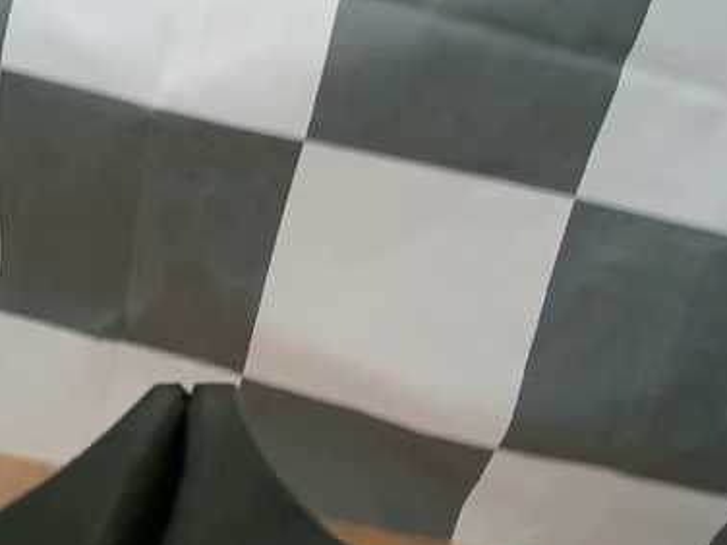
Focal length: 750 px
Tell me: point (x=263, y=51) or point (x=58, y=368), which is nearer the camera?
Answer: point (x=263, y=51)
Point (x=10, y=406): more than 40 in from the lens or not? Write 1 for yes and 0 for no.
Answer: 0
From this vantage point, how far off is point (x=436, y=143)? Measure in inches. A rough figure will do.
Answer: 16
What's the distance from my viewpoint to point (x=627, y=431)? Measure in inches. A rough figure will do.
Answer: 19
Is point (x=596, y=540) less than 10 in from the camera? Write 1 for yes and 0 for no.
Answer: 0
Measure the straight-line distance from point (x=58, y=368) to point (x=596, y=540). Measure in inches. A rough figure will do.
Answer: 14
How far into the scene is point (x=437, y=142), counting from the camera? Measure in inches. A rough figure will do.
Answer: 16
